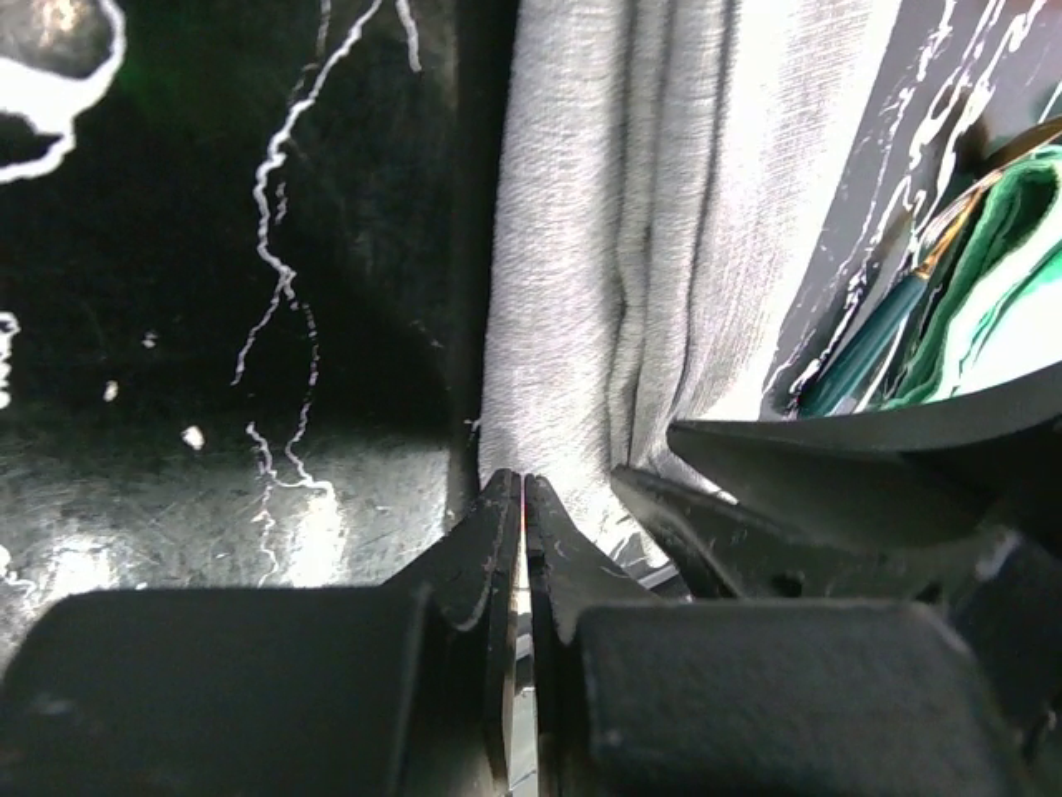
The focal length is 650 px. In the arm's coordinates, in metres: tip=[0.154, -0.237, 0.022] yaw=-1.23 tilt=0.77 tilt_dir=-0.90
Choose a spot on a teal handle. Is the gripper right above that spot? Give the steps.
Teal handle: at (865, 352)
Where the gripper would land: (484, 456)
Gap right in the picture ≈ 0.207 m
Gap up in the picture ≈ -0.048 m (measured parallel to the ground, though from here the point appears above the landing spot)
Picture right, in the arm's axes = (cos(yaw), sin(yaw)) = (cos(-1.23), sin(-1.23)) = (0.334, -0.942)
Picture up, in the arm's axes = (-sin(yaw), cos(yaw)) = (0.942, 0.334)
Move = gap right * picture right + gap up * picture up = 0.207 * (0.334, -0.942) + (-0.048) * (0.942, 0.334) = (0.024, -0.211) m
New position = tip + move = (0.154, -0.237) + (0.024, -0.211) = (0.178, -0.448) m
Distance to move = sqrt(0.024^2 + (-0.211)^2) = 0.212 m
Lined up (within 0.02 m)? 0.212 >= 0.02, so no
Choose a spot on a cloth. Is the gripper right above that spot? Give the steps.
Cloth: at (681, 132)
Where the gripper would land: (484, 456)
Gap right in the picture ≈ 0.034 m
Gap up in the picture ≈ 0.074 m
Picture right, in the arm's axes = (cos(yaw), sin(yaw)) = (cos(-1.23), sin(-1.23)) = (0.334, -0.942)
Picture up, in the arm's axes = (-sin(yaw), cos(yaw)) = (0.942, 0.334)
Move = gap right * picture right + gap up * picture up = 0.034 * (0.334, -0.942) + 0.074 * (0.942, 0.334) = (0.081, -0.007) m
New position = tip + move = (0.154, -0.237) + (0.081, -0.007) = (0.235, -0.244) m
Distance to move = sqrt(0.081^2 + (-0.007)^2) = 0.081 m
Lined up (within 0.02 m)? 0.081 >= 0.02, so no
